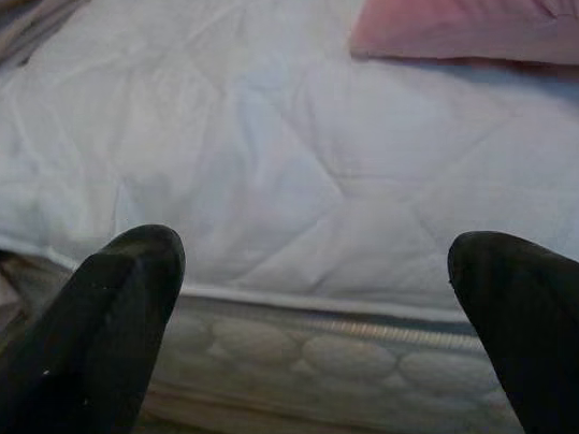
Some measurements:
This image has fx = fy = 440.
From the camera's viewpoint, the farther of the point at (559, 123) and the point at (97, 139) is the point at (97, 139).
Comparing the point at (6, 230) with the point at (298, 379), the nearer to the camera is the point at (6, 230).
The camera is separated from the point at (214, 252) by 29 centimeters.
